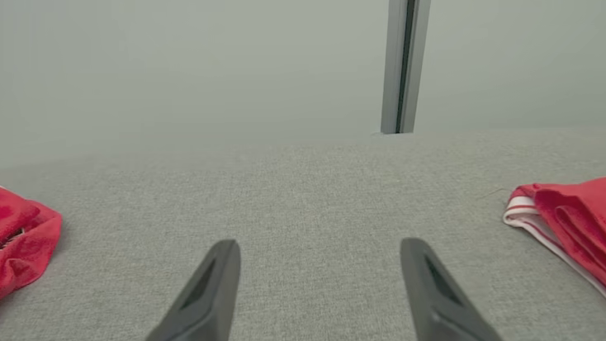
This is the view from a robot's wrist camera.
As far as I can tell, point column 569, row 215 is 0.228 m from the camera.
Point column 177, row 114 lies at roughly 0.747 m from the camera.
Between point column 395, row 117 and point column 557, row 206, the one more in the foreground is point column 557, row 206.
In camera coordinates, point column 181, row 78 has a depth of 0.718 m.
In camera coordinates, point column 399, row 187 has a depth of 0.320 m.
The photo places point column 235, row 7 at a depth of 0.674 m.
